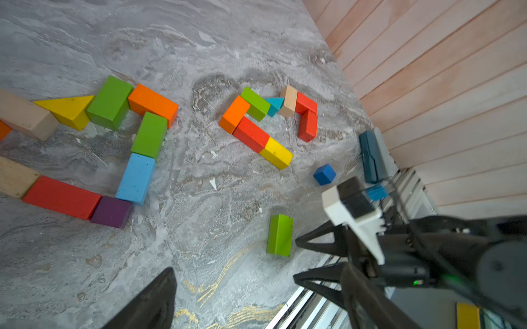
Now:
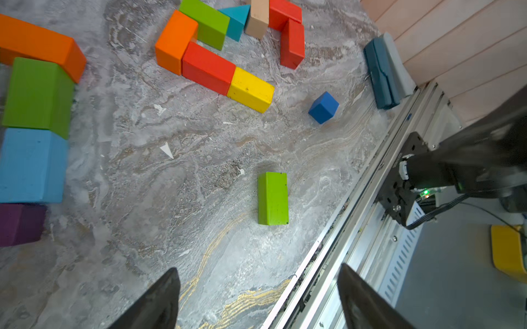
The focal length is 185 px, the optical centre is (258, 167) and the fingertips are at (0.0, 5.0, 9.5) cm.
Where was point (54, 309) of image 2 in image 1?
[120, 281]
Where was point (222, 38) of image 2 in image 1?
[263, 116]
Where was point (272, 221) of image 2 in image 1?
[277, 252]
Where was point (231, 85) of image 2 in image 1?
[264, 148]
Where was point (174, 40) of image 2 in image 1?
[234, 114]
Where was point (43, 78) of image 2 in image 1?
[158, 126]
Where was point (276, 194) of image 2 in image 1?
[283, 232]
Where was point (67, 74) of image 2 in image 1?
[167, 124]
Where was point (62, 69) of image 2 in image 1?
[167, 122]
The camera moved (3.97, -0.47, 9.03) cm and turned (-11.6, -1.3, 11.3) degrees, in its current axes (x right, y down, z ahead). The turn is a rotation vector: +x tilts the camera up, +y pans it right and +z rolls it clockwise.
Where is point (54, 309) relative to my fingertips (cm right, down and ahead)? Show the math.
Same point in image 1: (120, 281)
Lens distortion: small
Corrected for the turn = (120, 281) rotated by (11.6, 1.3, -11.3) degrees = (159, 254)
Disparity in x = 159 - 54 = 105 px
Pixels from centre = 159 - 258 = -99 px
Depth = (focal length * move right - pixels from centre * move ahead) / disparity = (185 * 3.97 - (-99) * 9.03) / 105 = (734.45 - (-893.97)) / 105 = 1628.42 / 105 = 15.5 cm
Right of the camera: about -17.3 cm
Down from the camera: about 11.2 cm
Offset = (right, down, depth) - fingertips = (-17.3, 11.2, 15.5) - (0.0, 5.0, 9.5) = (-17.3, 6.2, 6.0) cm
Between the fingers? no
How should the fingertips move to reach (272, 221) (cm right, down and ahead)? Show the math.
Same point in image 1: (277, 252)
Lens distortion: small, but non-square pixels can throw off triangulation
Depth: about 21.8 cm
Right of the camera: about 1.6 cm
Down from the camera: about 5.9 cm
Offset = (right, down, depth) - fingertips = (1.6, 5.9, 21.8) - (0.0, 5.0, 9.5) = (1.6, 0.9, 12.3) cm
Between the fingers? no
